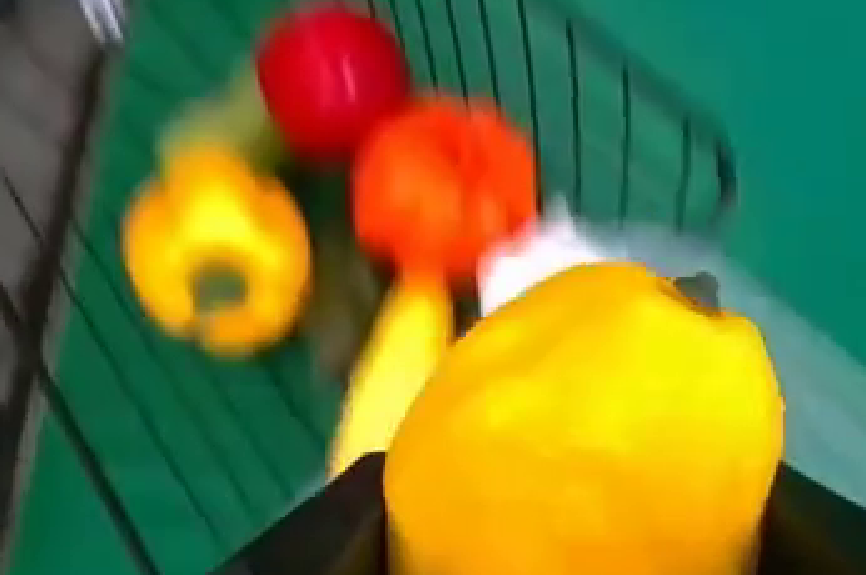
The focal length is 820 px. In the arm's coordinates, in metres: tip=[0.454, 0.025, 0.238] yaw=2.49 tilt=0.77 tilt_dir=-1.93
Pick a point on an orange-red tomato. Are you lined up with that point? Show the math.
Orange-red tomato: at (444, 176)
Going straight down, the gripper lands at: (575, 490)
Error right in the image ≈ -0.083 m
Error up in the image ≈ 0.171 m
Image right, in the arm's axes = (cos(yaw), sin(yaw)) = (cos(2.49), sin(2.49)) = (-0.795, 0.606)
Image up, in the arm's axes = (-sin(yaw), cos(yaw)) = (-0.606, -0.795)
Move = error right × image right + error up × image up = -0.083 × (-0.795, 0.606) + 0.171 × (-0.606, -0.795) = (-0.038, -0.186) m
New position = tip + move = (0.454, 0.025) + (-0.038, -0.186) = (0.416, -0.161) m
Distance to move = √((-0.038)² + (-0.186)²) = 0.190 m
Lined up (within 0.02 m)? 0.190 ≥ 0.02, so no
